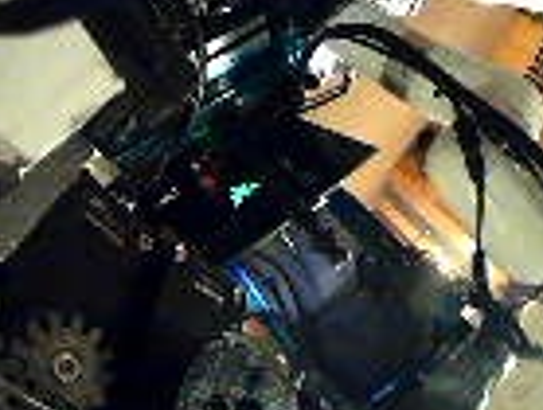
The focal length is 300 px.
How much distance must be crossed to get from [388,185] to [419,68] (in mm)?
4932

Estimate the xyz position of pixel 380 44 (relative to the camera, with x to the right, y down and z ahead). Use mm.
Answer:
(122, -157, 273)

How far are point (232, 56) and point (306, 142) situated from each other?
20.5cm

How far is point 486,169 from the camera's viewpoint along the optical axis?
257mm

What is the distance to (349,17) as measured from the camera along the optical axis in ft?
1.116

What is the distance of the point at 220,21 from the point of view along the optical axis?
299 millimetres

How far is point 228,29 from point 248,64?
0.068 meters

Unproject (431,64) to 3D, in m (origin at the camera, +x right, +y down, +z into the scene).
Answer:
(0.158, -0.118, 0.245)

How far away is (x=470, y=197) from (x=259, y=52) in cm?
29.9

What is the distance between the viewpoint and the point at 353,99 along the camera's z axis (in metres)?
2.185

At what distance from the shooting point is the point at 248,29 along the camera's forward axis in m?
0.310

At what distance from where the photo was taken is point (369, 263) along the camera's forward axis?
0.794m

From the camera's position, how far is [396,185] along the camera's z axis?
4.770m

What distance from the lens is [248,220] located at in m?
0.424

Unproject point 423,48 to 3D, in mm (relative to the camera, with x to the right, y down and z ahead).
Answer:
(183, -160, 289)

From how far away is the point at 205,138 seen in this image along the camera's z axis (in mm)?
429

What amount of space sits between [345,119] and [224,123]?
2.113m

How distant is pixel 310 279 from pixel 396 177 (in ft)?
14.331
